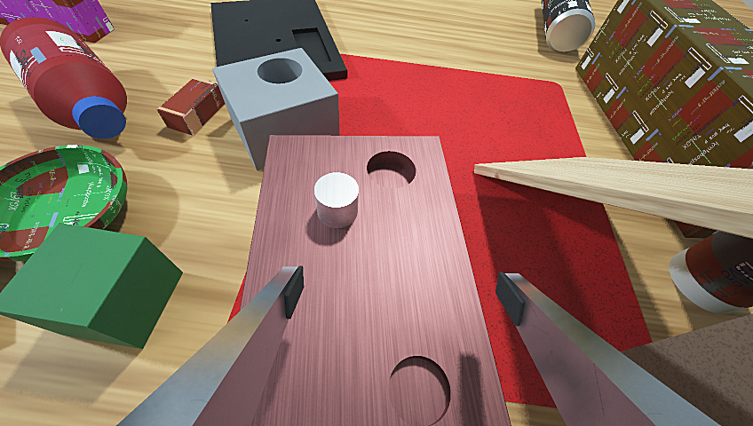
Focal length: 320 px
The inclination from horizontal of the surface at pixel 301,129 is 90 deg.
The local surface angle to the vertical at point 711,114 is 0 deg.
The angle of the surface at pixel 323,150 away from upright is 90 deg.
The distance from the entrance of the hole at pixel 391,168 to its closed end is 1.2 centimetres.
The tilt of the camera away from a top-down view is 34 deg.
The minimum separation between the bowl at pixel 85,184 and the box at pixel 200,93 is 5.7 centimetres.
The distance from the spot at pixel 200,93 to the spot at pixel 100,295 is 20.2 centimetres.
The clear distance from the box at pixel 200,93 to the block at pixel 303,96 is 1.7 centimetres.
